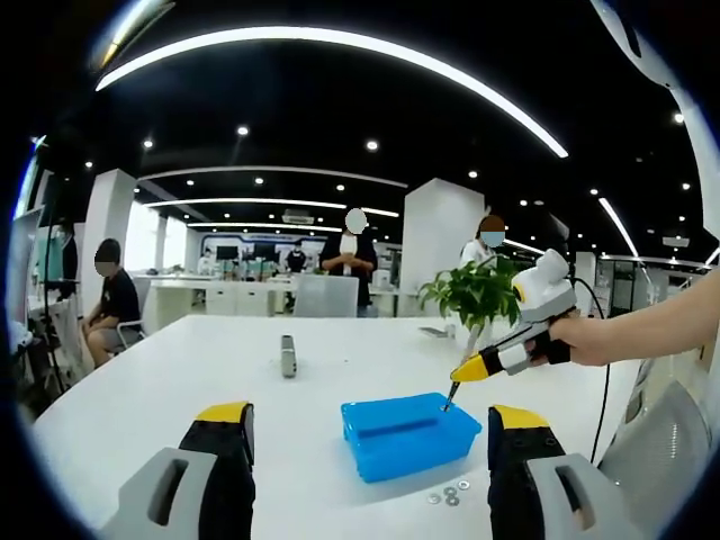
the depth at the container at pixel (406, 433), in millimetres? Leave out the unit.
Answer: 319
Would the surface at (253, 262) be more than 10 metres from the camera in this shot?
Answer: no
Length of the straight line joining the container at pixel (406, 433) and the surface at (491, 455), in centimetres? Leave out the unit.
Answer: 28.5
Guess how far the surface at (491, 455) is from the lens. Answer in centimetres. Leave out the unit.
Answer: 7.6
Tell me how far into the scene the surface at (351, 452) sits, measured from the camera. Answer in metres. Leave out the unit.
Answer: 0.271
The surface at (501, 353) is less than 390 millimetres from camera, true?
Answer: yes
